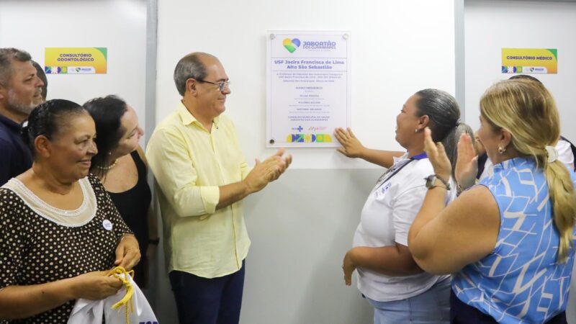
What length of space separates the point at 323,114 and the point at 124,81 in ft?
3.74

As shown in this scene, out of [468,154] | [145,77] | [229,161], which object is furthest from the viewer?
[145,77]

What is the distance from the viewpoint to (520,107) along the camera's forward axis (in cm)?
129

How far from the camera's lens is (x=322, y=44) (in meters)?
2.42

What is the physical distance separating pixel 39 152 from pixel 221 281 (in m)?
0.99

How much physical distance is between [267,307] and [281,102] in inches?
44.6

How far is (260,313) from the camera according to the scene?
2461 millimetres

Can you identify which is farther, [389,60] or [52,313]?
[389,60]

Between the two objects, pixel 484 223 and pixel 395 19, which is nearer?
pixel 484 223

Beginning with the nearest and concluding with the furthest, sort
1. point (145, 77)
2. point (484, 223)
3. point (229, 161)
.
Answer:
point (484, 223) → point (229, 161) → point (145, 77)

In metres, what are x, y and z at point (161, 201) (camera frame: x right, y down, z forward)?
(-0.60, 0.19, 2.12)

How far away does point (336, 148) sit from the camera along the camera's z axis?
2463 mm

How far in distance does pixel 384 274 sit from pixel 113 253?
100 cm

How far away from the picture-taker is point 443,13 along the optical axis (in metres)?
2.48

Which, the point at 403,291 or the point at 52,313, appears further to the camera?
the point at 403,291

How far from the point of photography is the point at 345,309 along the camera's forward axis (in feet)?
8.17

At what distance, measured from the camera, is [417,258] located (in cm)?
141

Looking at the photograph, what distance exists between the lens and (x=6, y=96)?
183 cm

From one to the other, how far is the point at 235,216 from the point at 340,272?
75 cm

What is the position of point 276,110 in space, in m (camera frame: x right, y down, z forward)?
(-0.06, -0.28, 2.42)

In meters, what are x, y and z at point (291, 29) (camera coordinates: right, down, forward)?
(0.02, -0.72, 2.42)

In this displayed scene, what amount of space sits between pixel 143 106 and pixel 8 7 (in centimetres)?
91

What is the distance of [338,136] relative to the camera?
244 cm
